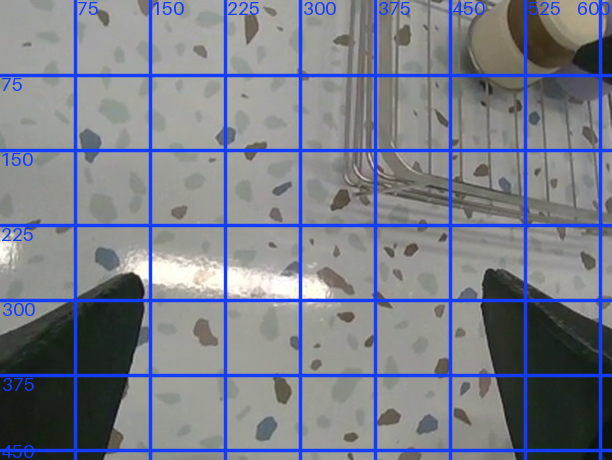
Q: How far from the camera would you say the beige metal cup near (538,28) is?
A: 412 millimeters
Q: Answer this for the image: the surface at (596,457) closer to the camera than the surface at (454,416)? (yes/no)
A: Yes
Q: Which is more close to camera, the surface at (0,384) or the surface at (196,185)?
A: The surface at (0,384)
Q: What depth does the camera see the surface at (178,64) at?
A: 406 millimeters
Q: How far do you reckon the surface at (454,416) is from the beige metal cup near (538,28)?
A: 294 millimeters
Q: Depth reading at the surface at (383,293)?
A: 431 millimeters
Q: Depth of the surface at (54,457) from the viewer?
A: 107 millimeters
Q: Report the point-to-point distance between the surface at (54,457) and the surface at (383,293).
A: 340 millimeters
